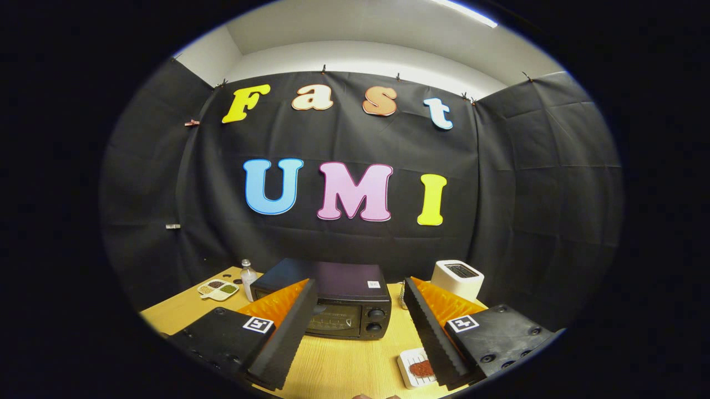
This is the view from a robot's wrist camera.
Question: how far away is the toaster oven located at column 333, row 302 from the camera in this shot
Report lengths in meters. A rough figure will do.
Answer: 0.33

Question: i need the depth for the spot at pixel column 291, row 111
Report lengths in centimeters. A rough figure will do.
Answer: 83

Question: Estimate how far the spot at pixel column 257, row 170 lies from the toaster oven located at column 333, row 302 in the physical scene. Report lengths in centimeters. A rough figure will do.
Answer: 82

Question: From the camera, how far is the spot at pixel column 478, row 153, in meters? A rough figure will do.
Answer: 0.97

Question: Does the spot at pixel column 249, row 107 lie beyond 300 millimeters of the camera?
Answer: Yes

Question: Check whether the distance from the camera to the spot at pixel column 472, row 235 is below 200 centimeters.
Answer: Yes

